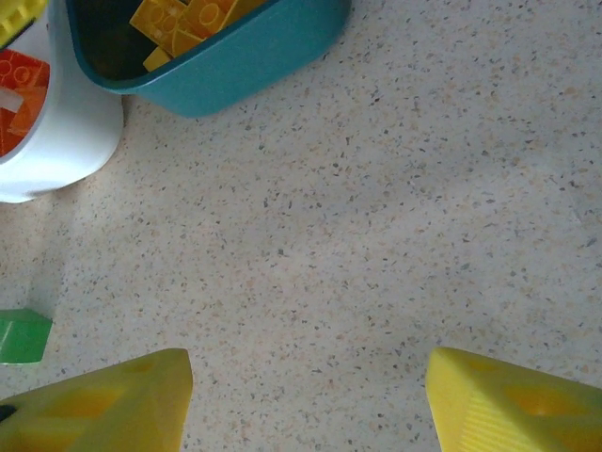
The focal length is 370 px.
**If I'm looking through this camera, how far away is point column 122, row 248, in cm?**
The depth is 26.0 cm.

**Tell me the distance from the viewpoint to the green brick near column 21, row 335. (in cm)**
It's about 26.0 cm away.

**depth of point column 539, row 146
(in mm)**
The depth is 175 mm.

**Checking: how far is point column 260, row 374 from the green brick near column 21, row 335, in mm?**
Approximately 184 mm.

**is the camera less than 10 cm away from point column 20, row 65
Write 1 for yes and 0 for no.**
0

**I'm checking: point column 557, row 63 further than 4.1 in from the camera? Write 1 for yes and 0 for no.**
1

